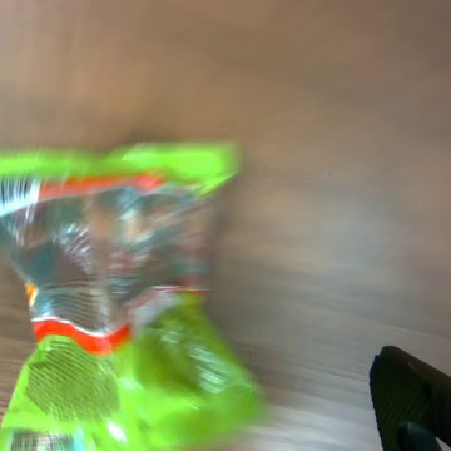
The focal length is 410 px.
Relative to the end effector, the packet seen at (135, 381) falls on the left.
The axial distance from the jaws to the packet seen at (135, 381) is 0.06 m.
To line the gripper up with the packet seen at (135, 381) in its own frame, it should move 0.02 m left and 0.07 m down.
